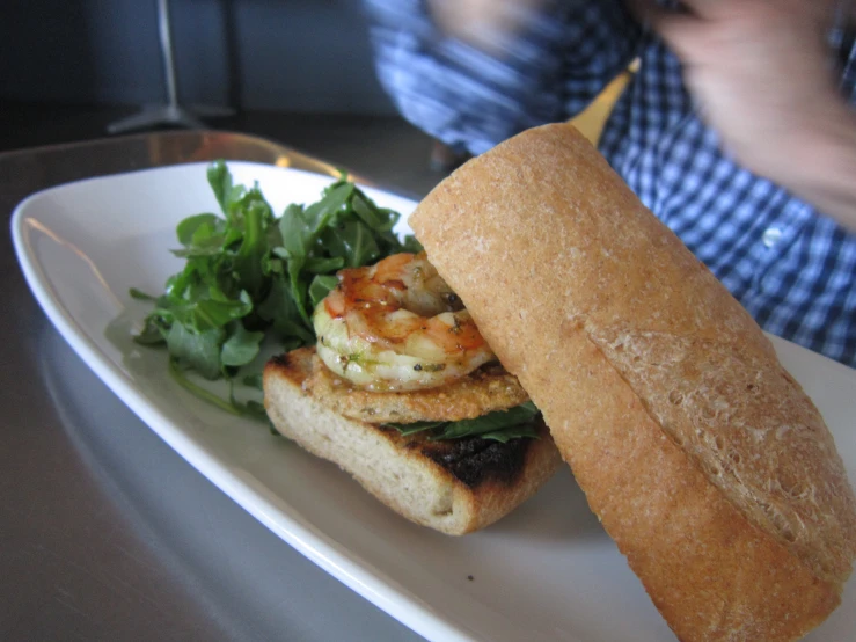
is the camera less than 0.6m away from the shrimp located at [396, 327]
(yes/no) yes
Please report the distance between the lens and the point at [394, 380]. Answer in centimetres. 29.2
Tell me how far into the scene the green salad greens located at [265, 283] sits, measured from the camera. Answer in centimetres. 37.4
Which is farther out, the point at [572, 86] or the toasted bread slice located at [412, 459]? point at [572, 86]
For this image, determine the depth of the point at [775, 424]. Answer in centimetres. 26.1
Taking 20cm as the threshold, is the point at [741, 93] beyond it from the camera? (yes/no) yes
